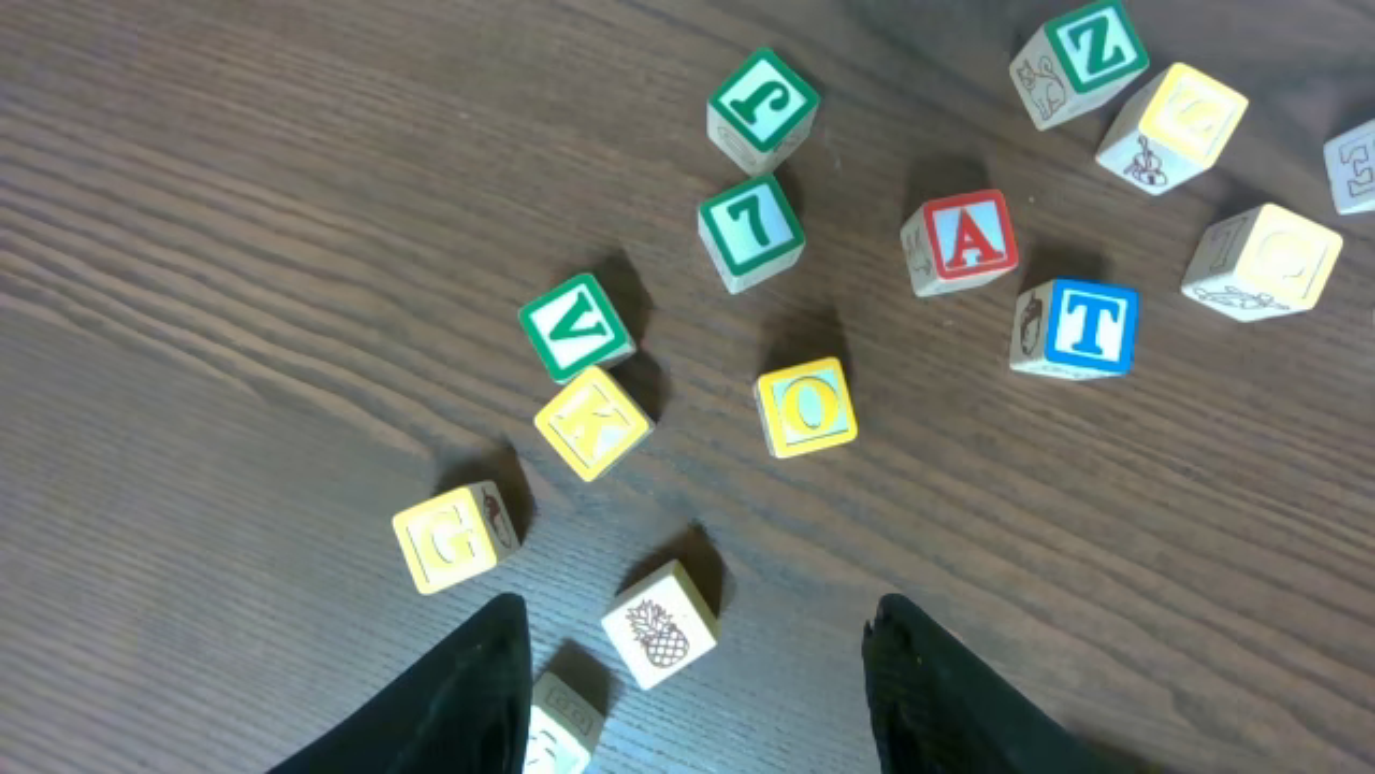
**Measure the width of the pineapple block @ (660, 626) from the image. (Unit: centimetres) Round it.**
3

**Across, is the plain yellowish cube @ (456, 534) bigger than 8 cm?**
no

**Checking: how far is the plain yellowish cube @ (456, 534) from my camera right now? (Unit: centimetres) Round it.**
24

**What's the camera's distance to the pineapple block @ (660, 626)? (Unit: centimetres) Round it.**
24

